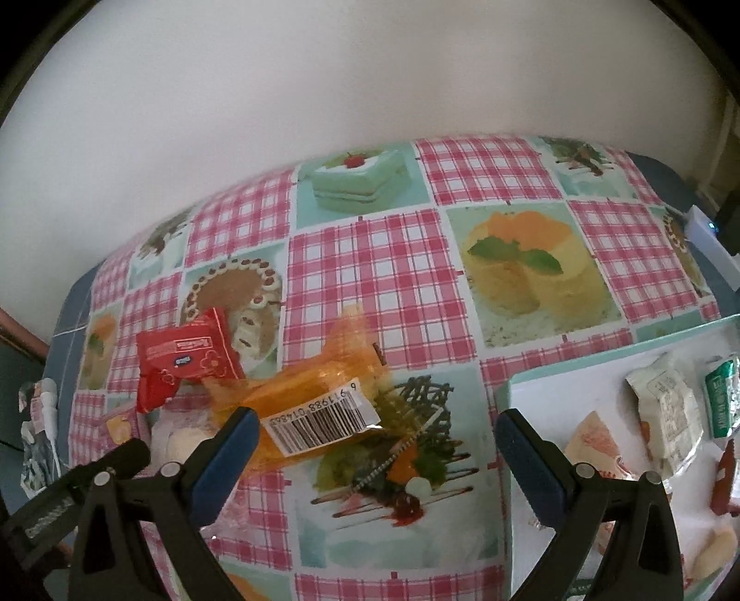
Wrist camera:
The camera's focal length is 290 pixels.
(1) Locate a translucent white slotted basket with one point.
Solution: translucent white slotted basket not found
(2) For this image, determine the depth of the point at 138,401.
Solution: 142 millimetres
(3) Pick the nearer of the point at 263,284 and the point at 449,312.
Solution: the point at 449,312
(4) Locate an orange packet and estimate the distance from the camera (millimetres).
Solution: 314,397, 124 millimetres
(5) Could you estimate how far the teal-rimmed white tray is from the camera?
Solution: 136 millimetres
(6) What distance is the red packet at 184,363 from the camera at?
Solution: 158 millimetres
